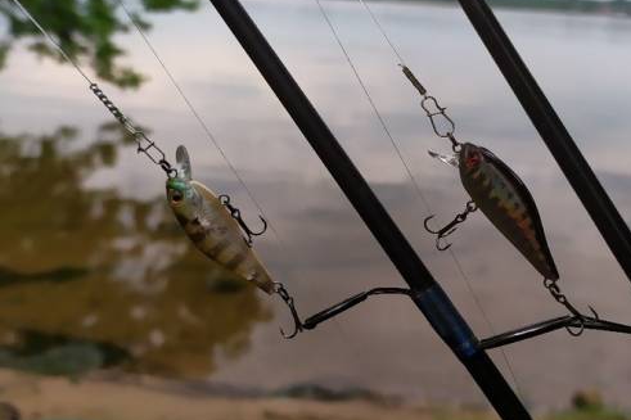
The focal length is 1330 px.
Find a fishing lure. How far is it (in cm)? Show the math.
Location: (213, 225)
Opposite edges: (176, 150), (267, 293)
Span in the image = √((267 − 176)² + (293 − 150)²) = 169 px
Physical span ≈ 5.1 cm
Depth = focal length × physical span ÷ span in the image = 1330 × 5.1 ÷ 169 = 40.1 cm
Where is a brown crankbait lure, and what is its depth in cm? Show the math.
Location: (500, 204)
Opposite edges: (456, 152), (558, 278)
Span in the image = √((558 − 456)² + (278 − 152)²) = 162 px
Physical span ≈ 4.8 cm
Depth = focal length × physical span ÷ span in the image = 1330 × 4.8 ÷ 162 = 39.4 cm
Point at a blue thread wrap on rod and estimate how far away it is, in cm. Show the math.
Location: (447, 321)
Opposite edges: (423, 290), (473, 355)
Span in the image = √((473 − 423)² + (355 − 290)²) = 82 px
Physical span ≈ 2.4 cm
Depth = focal length × physical span ÷ span in the image = 1330 × 2.4 ÷ 82 = 38.9 cm
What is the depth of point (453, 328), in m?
0.385
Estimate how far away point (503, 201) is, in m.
0.391
